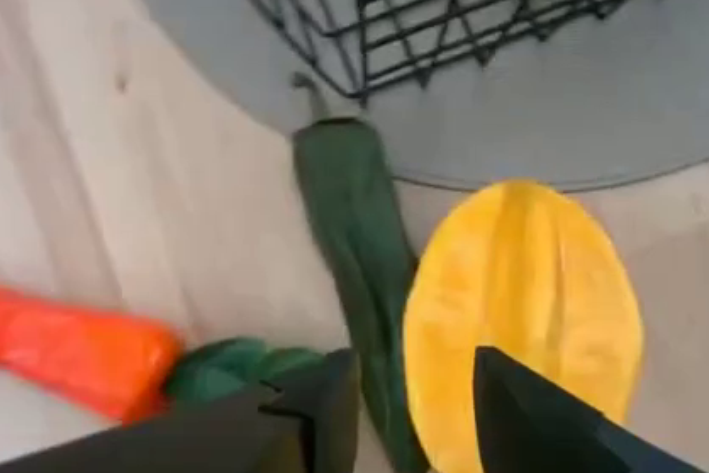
Operator: fingertips to the squash @ (523, 295), forward component along the gripper's pointing direction only, in inches?
Robot: 2in
Operator: Checking alignment with the squash @ (523, 295): does the arm go left or right?
Robot: right
